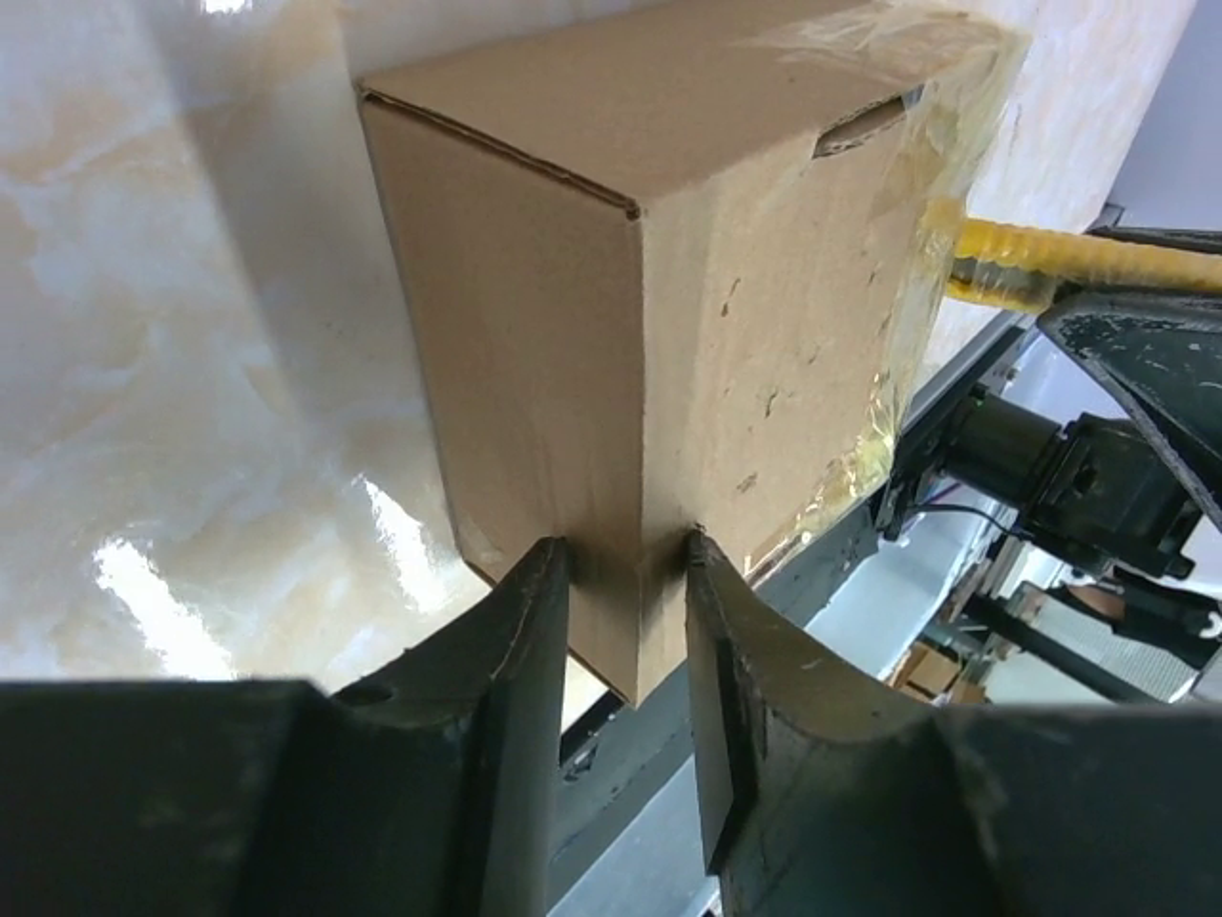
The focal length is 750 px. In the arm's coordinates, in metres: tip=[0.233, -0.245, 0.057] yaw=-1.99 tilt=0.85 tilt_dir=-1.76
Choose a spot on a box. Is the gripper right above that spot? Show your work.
Box: at (673, 239)
Going straight down, the gripper lands at: (625, 555)
Gap right in the picture ≈ -0.007 m, ignoring height (the point only appears right of the landing spot because of the viewpoint)
Gap up in the picture ≈ 0.073 m
Picture right, in the arm's axes = (cos(yaw), sin(yaw)) = (cos(-1.99), sin(-1.99)) = (-0.407, -0.913)
Picture up, in the arm's axes = (-sin(yaw), cos(yaw)) = (0.913, -0.407)
Move = gap right × picture right + gap up × picture up = -0.007 × (-0.407, -0.913) + 0.073 × (0.913, -0.407) = (0.069, -0.023) m
Target = tip + move = (0.233, -0.245) + (0.069, -0.023) = (0.302, -0.268) m
Length of the move = √(0.069² + (-0.023)²) = 0.073 m
Lined up (within 0.02 m)? 0.073 ≥ 0.02, so no
